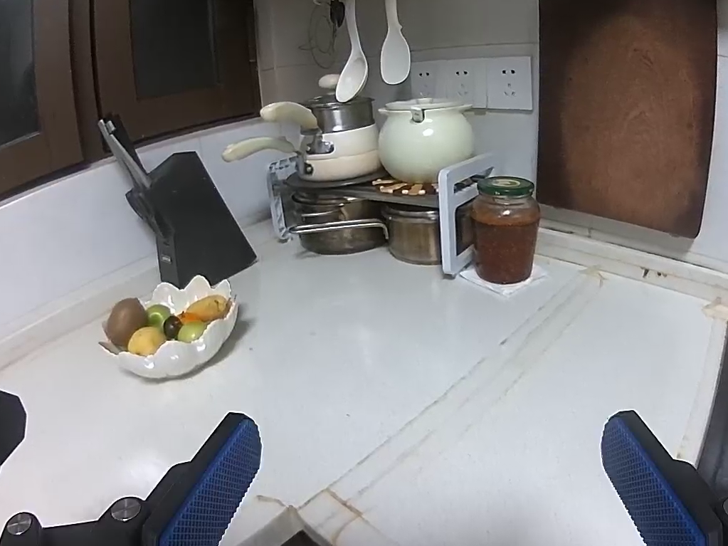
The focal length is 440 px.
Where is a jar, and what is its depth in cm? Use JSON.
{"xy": [504, 213], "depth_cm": 59.6}
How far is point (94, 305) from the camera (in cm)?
60.0
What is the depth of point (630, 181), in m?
0.572
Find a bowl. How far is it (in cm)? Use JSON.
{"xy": [176, 357], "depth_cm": 43.5}
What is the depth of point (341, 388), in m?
0.455
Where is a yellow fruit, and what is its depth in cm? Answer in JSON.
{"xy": [144, 341], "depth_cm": 44.1}
